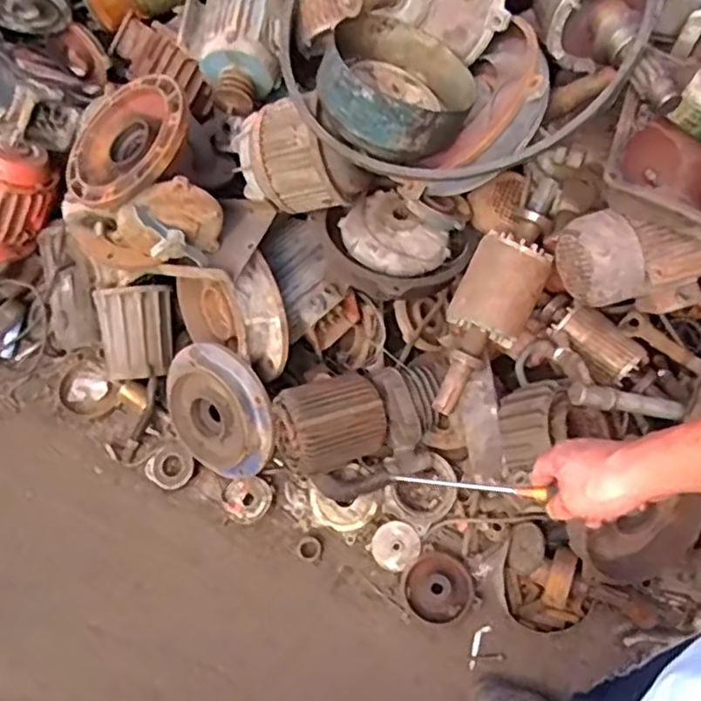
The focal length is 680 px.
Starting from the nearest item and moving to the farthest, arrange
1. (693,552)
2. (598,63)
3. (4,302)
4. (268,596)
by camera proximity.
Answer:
1. (598,63)
2. (693,552)
3. (268,596)
4. (4,302)

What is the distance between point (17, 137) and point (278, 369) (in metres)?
0.708

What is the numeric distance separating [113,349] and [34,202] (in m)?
0.344

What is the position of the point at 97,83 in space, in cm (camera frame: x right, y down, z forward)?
(-54.2, -57.1, 146.2)

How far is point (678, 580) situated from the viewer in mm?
1248

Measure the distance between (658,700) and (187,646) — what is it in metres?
1.053

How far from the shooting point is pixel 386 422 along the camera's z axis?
1281 mm

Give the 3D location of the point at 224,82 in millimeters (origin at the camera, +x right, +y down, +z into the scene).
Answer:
(-236, -502, 1281)

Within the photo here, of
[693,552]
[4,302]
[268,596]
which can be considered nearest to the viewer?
[693,552]

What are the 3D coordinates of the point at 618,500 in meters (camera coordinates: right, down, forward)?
(0.215, 0.120, 0.549)

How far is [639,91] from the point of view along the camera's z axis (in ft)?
3.352

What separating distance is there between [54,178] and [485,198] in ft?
2.958

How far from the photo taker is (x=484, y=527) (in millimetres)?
1337

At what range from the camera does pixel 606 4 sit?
104.0cm

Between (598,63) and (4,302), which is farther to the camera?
(4,302)

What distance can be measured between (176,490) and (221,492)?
0.104 meters

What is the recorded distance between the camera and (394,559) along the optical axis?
1.337m

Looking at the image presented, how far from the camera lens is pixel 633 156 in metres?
1.150

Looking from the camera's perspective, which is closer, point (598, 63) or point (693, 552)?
point (598, 63)

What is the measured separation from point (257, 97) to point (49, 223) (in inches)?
22.08

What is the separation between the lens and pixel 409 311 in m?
1.403

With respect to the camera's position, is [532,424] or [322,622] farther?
[322,622]

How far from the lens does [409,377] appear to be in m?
1.306
